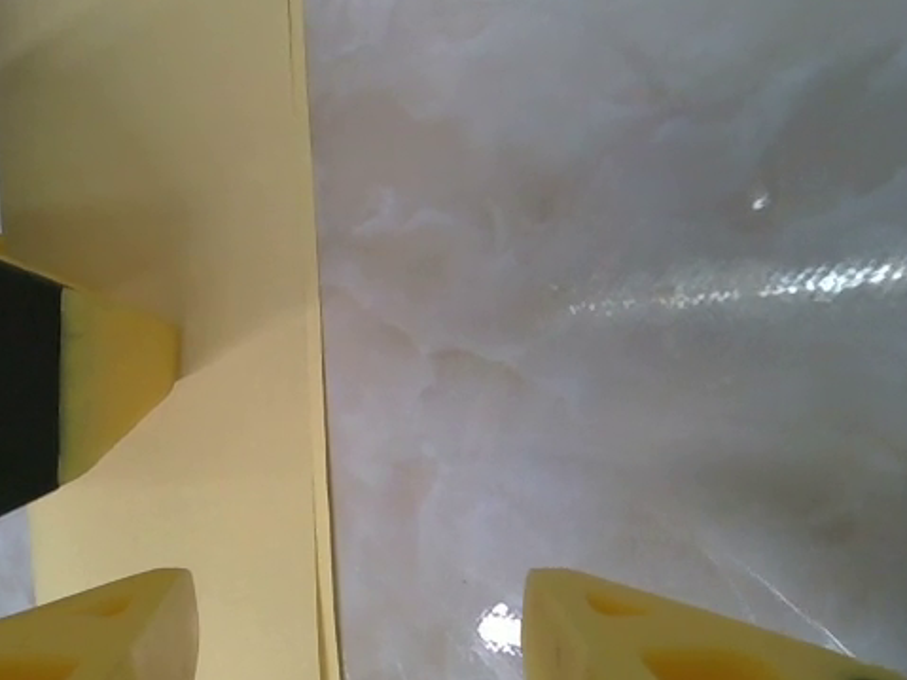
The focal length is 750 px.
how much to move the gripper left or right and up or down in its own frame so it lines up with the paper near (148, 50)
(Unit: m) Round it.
0.05 m to the left, then 0.05 m up

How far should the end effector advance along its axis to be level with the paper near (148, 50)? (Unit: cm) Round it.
12 cm

